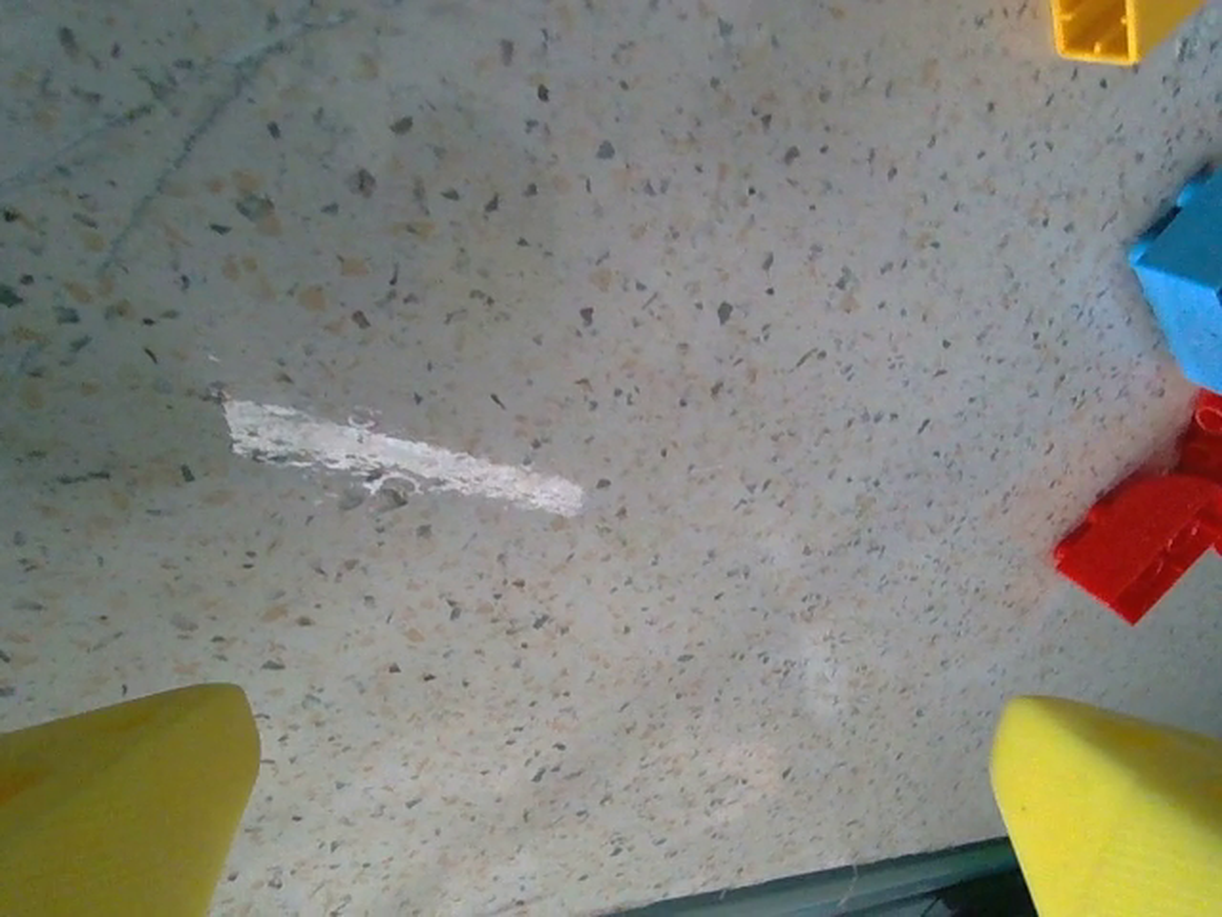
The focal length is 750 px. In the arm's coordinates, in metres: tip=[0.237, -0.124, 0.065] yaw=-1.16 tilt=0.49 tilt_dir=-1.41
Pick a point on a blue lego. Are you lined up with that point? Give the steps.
Blue lego: at (1177, 256)
Spot straight below the gripper: (481, 494)
Error right in the picture ≈ 0.164 m
Error up in the picture ≈ 0.023 m
Picture right, in the arm's axes = (cos(yaw), sin(yaw)) = (cos(-1.16), sin(-1.16)) = (0.399, -0.917)
Picture up, in the arm's axes = (-sin(yaw), cos(yaw)) = (0.917, 0.399)
Move = error right × picture right + error up × picture up = 0.164 × (0.399, -0.917) + 0.023 × (0.917, 0.399) = (0.087, -0.141) m
New position = tip + move = (0.237, -0.124) + (0.087, -0.141) = (0.324, -0.265) m
Length of the move = √(0.087² + (-0.141)²) = 0.166 m
Lined up (within 0.02 m)? 0.166 ≥ 0.02, so no
